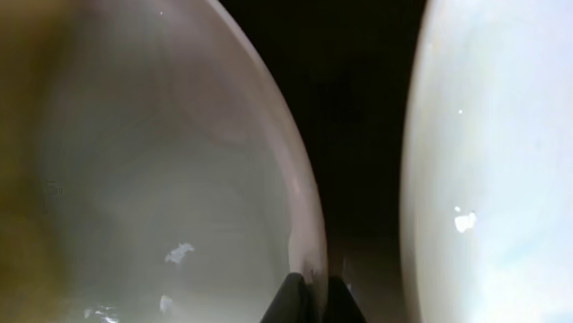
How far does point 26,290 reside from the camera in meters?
0.12

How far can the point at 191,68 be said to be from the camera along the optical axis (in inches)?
3.87

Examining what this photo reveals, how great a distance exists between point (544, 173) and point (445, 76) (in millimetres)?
36

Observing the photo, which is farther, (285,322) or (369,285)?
(369,285)

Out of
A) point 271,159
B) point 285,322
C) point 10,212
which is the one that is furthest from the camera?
point 10,212

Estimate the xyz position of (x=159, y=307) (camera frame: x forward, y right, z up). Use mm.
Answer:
(117, -39, -45)

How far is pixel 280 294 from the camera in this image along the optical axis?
81 mm

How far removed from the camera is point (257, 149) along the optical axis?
0.10 m

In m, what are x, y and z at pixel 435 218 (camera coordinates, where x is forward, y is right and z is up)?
(0.097, 0.040, -0.015)

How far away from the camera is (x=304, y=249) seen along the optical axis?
101mm

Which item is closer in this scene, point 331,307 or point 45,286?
point 331,307

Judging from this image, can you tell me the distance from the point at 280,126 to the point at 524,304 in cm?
8.4

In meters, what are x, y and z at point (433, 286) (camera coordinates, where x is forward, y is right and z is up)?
(0.100, 0.041, -0.035)

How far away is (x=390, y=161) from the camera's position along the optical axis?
3.81 inches

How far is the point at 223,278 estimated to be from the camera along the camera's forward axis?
111 millimetres

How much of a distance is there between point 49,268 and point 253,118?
0.270ft

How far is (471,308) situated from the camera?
0.325 ft

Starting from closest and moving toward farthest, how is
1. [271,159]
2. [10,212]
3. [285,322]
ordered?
[285,322] → [271,159] → [10,212]

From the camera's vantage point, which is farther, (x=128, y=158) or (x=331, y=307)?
(x=128, y=158)

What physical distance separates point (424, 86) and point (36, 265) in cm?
12.7

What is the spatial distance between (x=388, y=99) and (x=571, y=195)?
54mm

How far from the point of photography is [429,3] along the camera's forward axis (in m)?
0.09

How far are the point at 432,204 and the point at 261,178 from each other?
0.05 m
